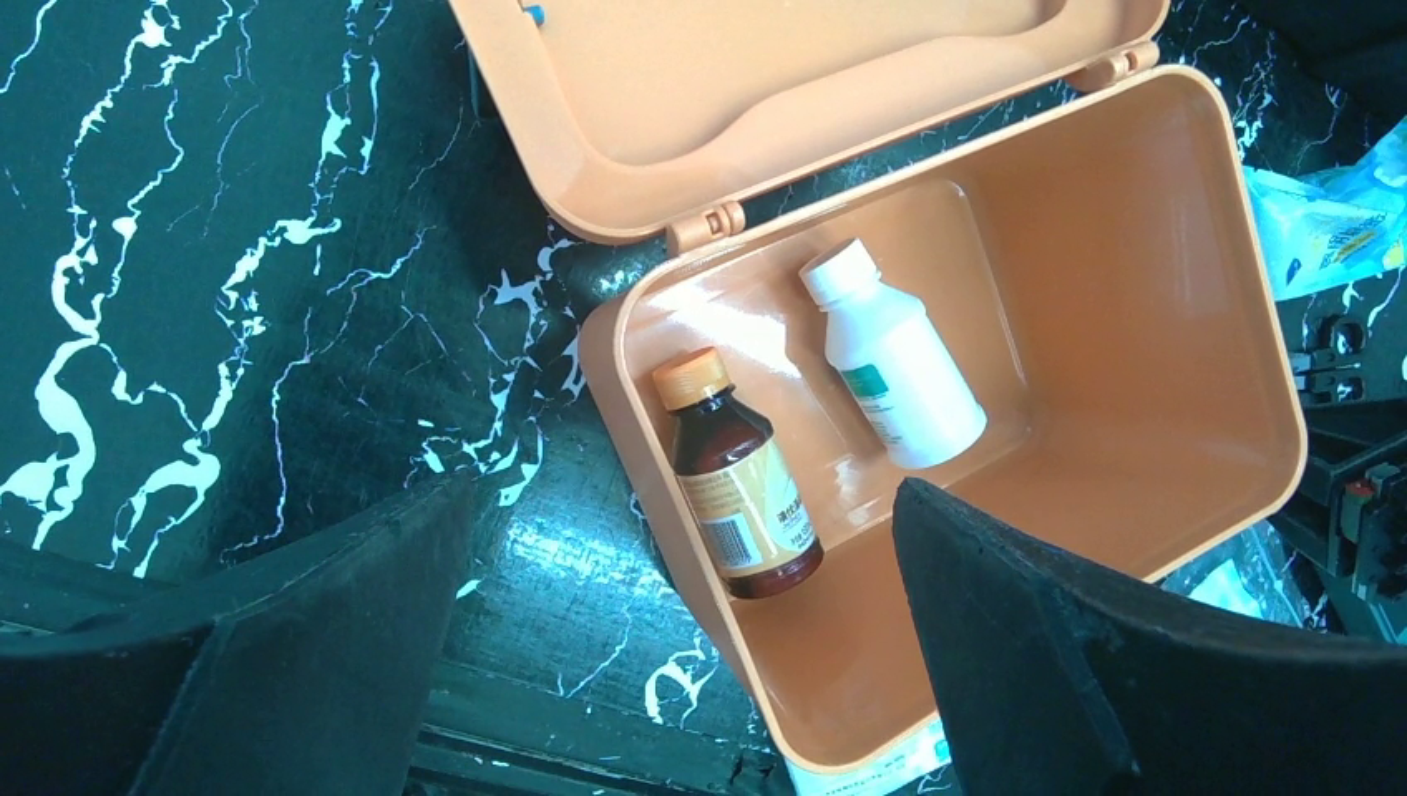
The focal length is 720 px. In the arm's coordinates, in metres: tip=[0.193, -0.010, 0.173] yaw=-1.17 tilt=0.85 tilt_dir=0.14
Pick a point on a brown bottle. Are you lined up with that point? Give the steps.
Brown bottle: pixel (730, 468)
Going straight down, the gripper lands at: (577, 424)
Error right in the picture ≈ 0.052 m
Error up in the picture ≈ -0.015 m
Picture right, in the arm's axes = (cos(yaw), sin(yaw)) = (cos(-1.17), sin(-1.17)) = (0.390, -0.921)
Picture up, in the arm's axes = (-sin(yaw), cos(yaw)) = (0.921, 0.390)
Move = error right * picture right + error up * picture up = 0.052 * (0.390, -0.921) + (-0.015) * (0.921, 0.390) = (0.006, -0.054) m
Target = tip + move = (0.193, -0.010) + (0.006, -0.054) = (0.199, -0.064) m
Distance to move = sqrt(0.006^2 + (-0.054)^2) = 0.054 m
Lined up (within 0.02 m)? 0.054 >= 0.02, so no
